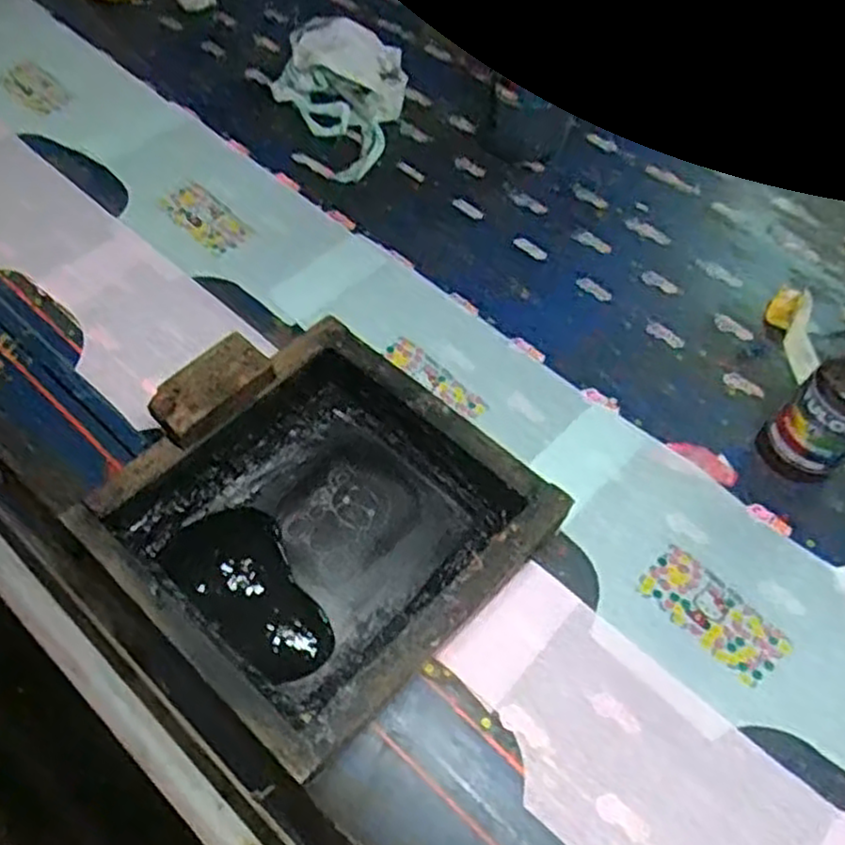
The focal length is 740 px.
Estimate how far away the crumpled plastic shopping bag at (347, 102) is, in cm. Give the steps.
Edge pixels: (391, 45), (329, 179)
True size ≈ 15.7 cm
Size in the image = √((391 − 329)² + (179 − 45)²) = 148 px
Distance from the camera = focal length × true size ÷ size in the image = 740 × 15.7 ÷ 148 = 78.5 cm
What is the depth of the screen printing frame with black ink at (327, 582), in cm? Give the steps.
Edge pixels: (428, 389), (172, 648)
True size ≈ 25.6 cm
Size in the image = √((428 − 172)² + (648 − 389)²) = 364 px
Distance from the camera = focal length × true size ÷ size in the image = 740 × 25.6 ÷ 364 = 52.0 cm
